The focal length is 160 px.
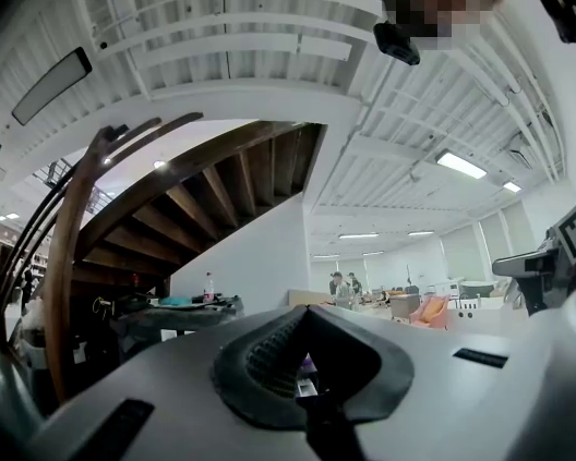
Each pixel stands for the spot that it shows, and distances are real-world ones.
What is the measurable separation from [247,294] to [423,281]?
580.7 centimetres

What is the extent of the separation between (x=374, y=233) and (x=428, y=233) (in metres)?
2.112

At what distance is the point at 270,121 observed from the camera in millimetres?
1092

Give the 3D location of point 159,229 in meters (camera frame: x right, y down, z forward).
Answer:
(-1.012, -0.003, 1.149)

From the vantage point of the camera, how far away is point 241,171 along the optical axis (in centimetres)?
125.6

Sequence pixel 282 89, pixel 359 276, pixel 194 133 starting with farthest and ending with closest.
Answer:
pixel 359 276, pixel 194 133, pixel 282 89

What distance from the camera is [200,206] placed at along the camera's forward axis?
143.4 centimetres

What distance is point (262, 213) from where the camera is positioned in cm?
216.3

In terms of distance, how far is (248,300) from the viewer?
1907 millimetres

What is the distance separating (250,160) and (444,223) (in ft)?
19.898

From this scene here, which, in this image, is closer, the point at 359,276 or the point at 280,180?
the point at 280,180

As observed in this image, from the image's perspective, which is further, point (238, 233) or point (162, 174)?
point (238, 233)

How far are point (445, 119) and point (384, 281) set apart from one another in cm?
556.4

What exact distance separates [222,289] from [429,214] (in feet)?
15.956

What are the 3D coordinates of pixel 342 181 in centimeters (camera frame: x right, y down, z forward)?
(80.0, -73.9, 231.4)

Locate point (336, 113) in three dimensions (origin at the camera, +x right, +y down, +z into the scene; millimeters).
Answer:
(340, -862, 1017)

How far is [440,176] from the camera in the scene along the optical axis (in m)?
1.988

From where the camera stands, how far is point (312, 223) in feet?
12.895

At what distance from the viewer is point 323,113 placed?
102.9cm

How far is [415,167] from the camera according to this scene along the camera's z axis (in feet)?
5.110

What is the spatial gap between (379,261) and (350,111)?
5894 millimetres

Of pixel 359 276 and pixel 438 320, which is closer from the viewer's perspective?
pixel 438 320

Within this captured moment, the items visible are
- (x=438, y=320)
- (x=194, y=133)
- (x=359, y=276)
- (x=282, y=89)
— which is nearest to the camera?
(x=282, y=89)
